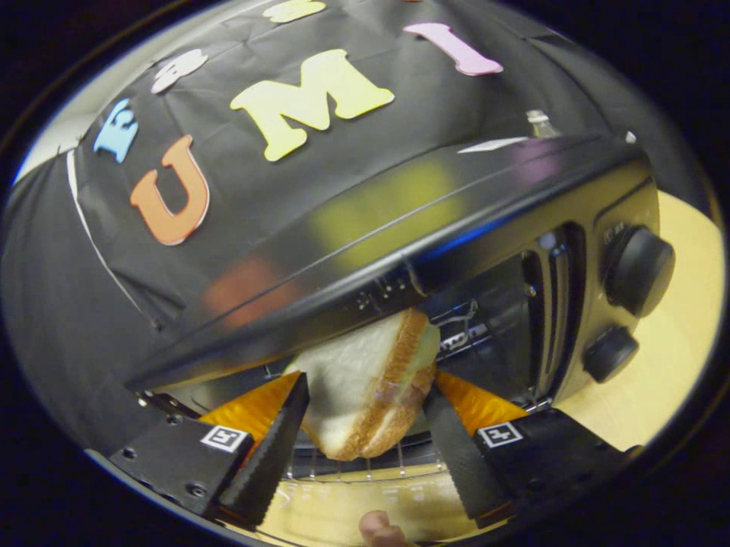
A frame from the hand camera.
### depth of the spot at (x=172, y=226)
Approx. 548 mm.

### Depth to the toaster oven @ (x=403, y=251), please.
Approx. 53 mm.

